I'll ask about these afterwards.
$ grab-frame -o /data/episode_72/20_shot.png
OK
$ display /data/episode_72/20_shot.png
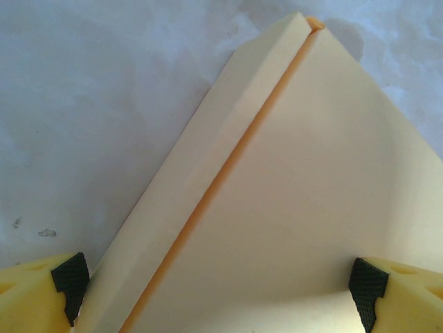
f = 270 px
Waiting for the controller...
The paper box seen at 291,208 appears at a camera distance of 7.5 centimetres.
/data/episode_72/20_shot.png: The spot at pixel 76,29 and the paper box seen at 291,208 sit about 8.3 centimetres from each other.
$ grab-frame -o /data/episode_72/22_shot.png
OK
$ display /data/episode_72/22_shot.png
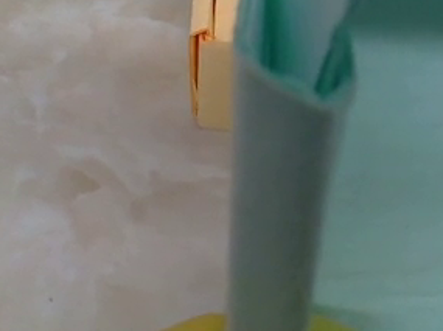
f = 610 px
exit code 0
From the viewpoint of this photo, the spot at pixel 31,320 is 17.0 centimetres away.
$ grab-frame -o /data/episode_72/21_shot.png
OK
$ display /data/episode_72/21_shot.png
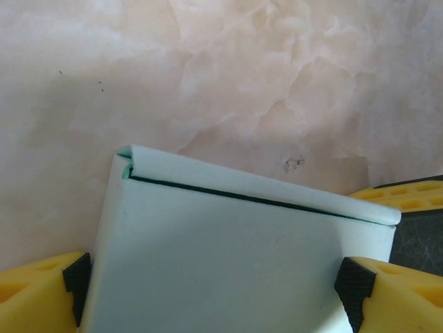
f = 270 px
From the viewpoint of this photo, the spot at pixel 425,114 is 18.3 centimetres away.
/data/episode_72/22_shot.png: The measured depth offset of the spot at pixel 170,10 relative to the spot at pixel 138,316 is 6.7 centimetres.
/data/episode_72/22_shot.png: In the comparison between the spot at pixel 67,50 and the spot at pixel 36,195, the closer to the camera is the spot at pixel 36,195.
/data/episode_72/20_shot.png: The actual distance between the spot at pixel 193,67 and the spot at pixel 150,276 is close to 7.0 centimetres.
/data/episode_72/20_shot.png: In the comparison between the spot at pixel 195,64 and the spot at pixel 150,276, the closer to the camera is the spot at pixel 150,276.
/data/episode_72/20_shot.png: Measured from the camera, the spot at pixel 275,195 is 7.3 centimetres away.
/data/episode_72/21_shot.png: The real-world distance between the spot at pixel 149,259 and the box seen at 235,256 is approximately 2.5 centimetres.
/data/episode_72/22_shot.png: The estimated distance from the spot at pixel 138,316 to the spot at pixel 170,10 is 12.3 centimetres.
